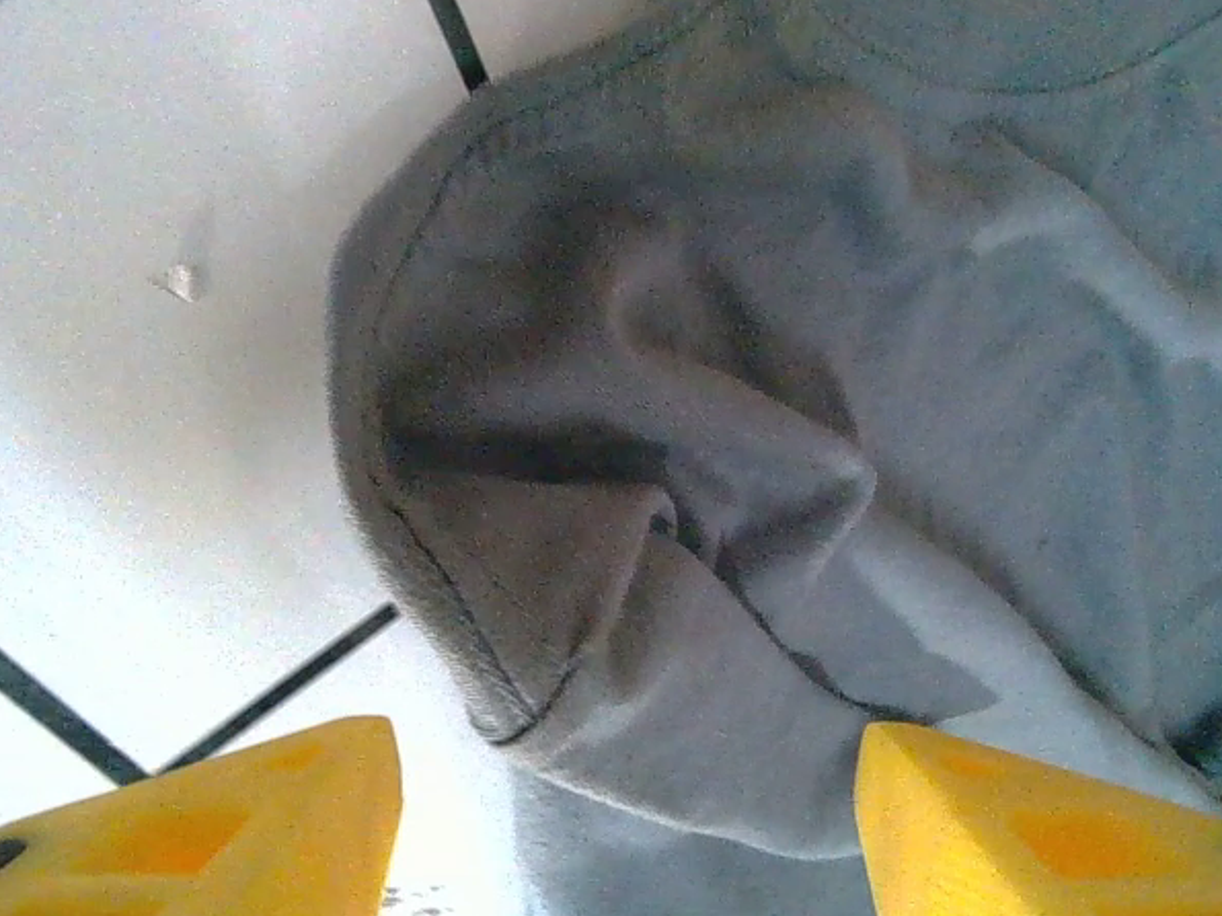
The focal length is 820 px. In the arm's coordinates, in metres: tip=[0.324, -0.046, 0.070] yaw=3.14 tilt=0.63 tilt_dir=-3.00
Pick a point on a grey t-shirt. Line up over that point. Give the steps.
Grey t-shirt: at (806, 344)
Going straight down, the gripper lands at: (553, 685)
Error right in the picture ≈ 0.089 m
Error up in the picture ≈ 0.025 m
Picture right, in the arm's axes = (cos(yaw), sin(yaw)) = (cos(3.14), sin(3.14)) = (-1.000, 0.002)
Picture up, in the arm's axes = (-sin(yaw), cos(yaw)) = (-0.002, -1.000)
Move = error right × picture right + error up × picture up = 0.089 × (-1.000, 0.002) + 0.025 × (-0.002, -1.000) = (-0.089, -0.025) m
New position = tip + move = (0.324, -0.046) + (-0.089, -0.025) = (0.235, -0.071) m
Length of the move = √((-0.089)² + (-0.025)²) = 0.092 m
Already lined up (within 0.02 m)? 0.092 ≥ 0.02, so no
